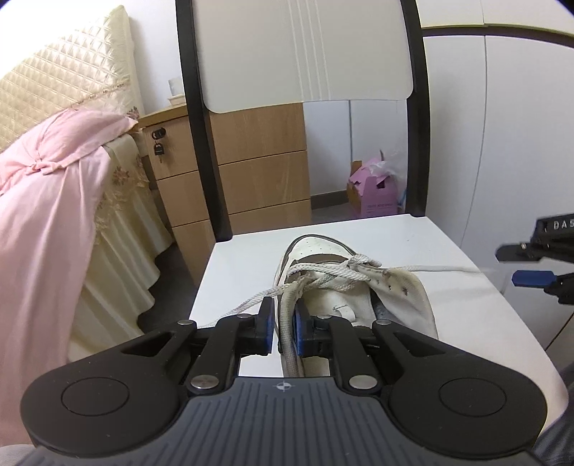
**Question:** How far is it from pixel (420, 160) over to pixel (152, 108)? (Unit: cm)
**Answer:** 98.7 cm.

**Question:** Report the depth value at pixel (183, 226). (Unit: cm)
**Answer:** 72.2 cm.

**Question:** Tell me how far it is between pixel (232, 368) and pixel (353, 359). (Unit: cm)
**Answer:** 3.4 cm.

**Question:** Any idea how far pixel (497, 152) is from pixel (183, 226)? (Unit: cm)
**Answer:** 79.9 cm.

**Question:** Could you figure out which of pixel (152, 108) and pixel (497, 152) is farther away?
**Answer:** Pixel (152, 108).

**Question:** How far off is pixel (353, 359) from whoever took this picture? (Unit: cm)
**Answer:** 7.0 cm.

**Question:** What is the distance between the camera and pixel (232, 368)? (Unit: cm)
**Answer:** 6.7 cm.

